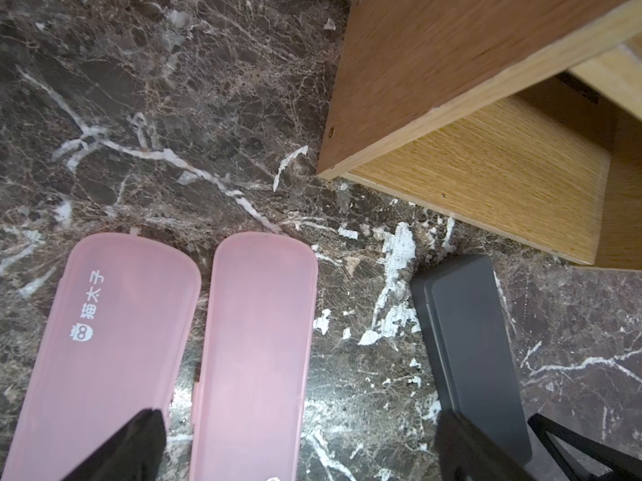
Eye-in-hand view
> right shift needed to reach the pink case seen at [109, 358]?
Nope.
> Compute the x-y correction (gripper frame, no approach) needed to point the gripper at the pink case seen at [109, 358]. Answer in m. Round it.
0.11 meters to the left / 0.04 meters down.
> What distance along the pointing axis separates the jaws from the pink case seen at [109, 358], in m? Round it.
0.07 meters.
